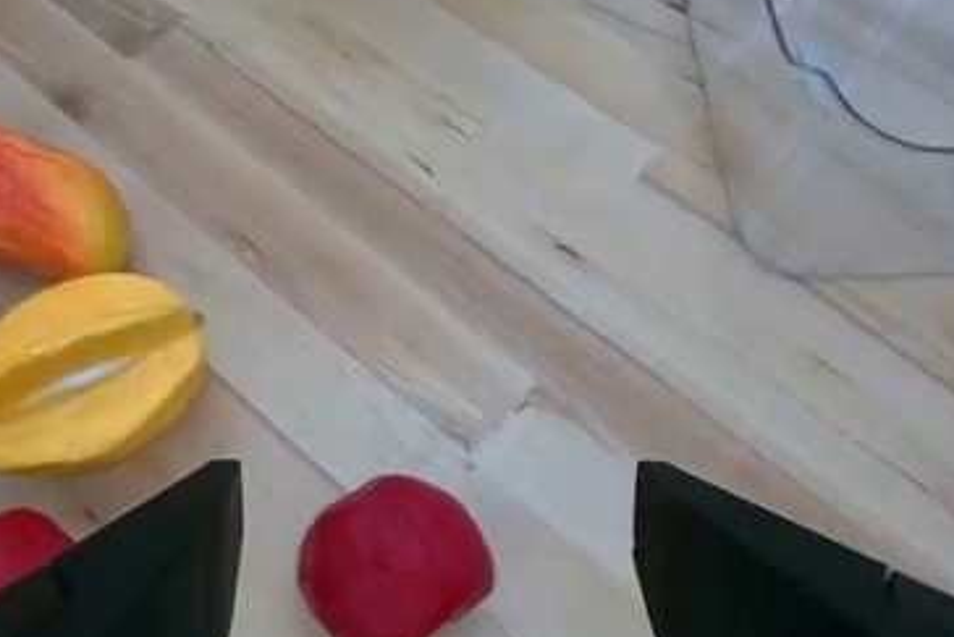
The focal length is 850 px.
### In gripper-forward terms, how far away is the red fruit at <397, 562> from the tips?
13.6 centimeters

